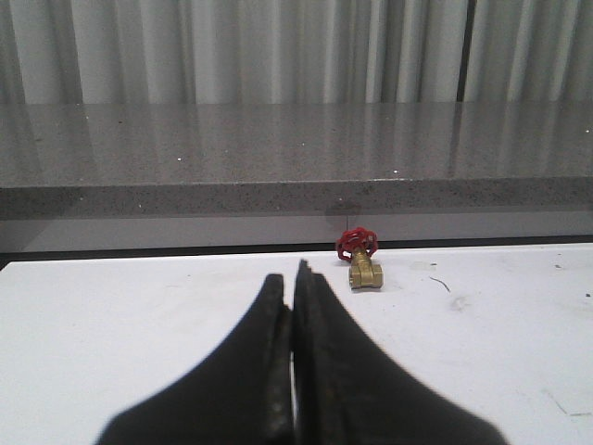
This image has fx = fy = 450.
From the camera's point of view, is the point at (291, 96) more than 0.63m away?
yep
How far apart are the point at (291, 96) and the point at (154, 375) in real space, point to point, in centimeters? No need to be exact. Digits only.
89
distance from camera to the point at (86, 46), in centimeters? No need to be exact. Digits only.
106
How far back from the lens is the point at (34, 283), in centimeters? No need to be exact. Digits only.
51
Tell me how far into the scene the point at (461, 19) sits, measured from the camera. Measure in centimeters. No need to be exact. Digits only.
110
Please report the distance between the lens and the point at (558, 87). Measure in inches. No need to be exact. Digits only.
46
